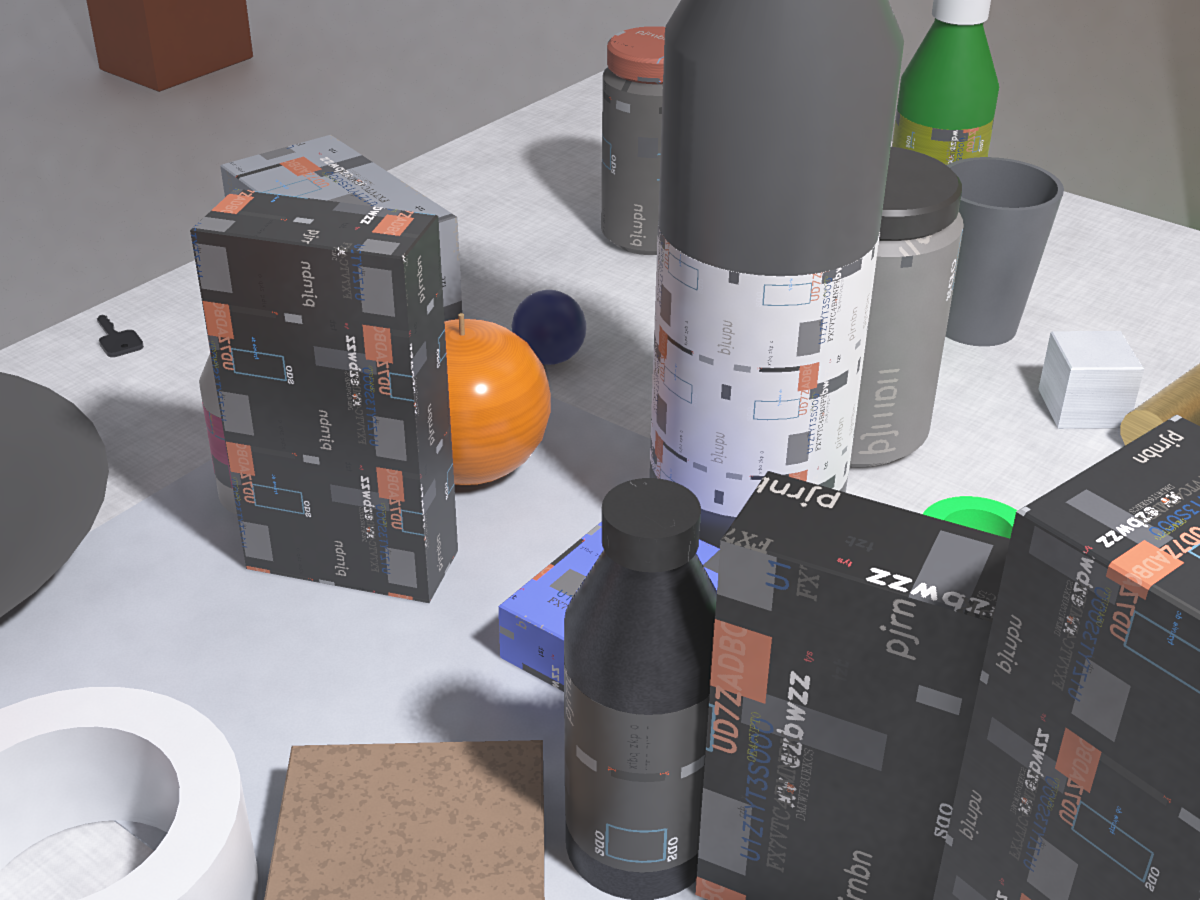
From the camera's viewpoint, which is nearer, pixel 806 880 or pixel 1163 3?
pixel 806 880

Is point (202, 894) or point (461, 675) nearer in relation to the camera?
point (202, 894)

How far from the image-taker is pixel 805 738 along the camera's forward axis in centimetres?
45.3

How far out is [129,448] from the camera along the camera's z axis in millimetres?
736

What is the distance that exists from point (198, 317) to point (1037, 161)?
2.096 m

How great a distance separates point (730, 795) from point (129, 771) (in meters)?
0.213

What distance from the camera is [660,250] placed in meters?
0.593

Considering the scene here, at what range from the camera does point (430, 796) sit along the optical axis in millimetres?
524

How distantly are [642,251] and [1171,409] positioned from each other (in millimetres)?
323

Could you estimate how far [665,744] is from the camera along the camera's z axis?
1.549 feet

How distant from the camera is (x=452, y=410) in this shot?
664mm

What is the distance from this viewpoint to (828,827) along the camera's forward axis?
46.9cm

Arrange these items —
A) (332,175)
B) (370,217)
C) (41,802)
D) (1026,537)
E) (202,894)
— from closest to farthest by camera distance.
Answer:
(1026,537) < (202,894) < (41,802) < (370,217) < (332,175)

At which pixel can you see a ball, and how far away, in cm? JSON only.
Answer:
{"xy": [550, 325], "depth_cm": 77.6}

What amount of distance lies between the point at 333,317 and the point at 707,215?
14.7 centimetres

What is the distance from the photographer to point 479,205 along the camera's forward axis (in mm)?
959

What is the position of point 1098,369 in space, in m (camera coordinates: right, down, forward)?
(0.246, -0.040, 0.736)

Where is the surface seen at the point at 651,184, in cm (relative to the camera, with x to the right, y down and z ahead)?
(3.0, -15.5, 87.2)
